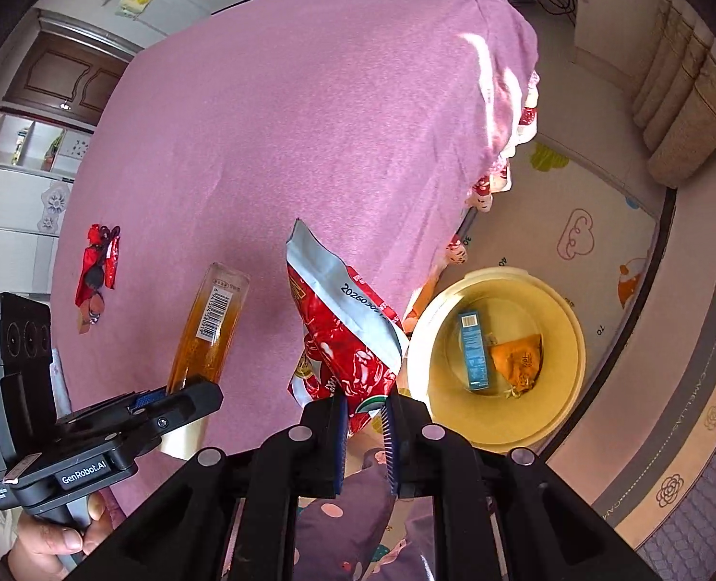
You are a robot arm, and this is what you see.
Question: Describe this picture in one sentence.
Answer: A black gripper holds a crumpled red and silver packet beside a surface covered with pink cloth, while another hand-held gripper holds a bottle of amber liquid and a round tub sits on the floor.

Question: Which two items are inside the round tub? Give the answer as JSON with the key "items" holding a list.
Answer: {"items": ["blue box", "orange packet"]}

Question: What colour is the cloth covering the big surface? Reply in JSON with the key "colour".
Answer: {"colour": "pink"}

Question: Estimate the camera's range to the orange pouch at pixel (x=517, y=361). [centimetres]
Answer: 56.0 centimetres

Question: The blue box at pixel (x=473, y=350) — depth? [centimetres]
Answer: 60.9 centimetres

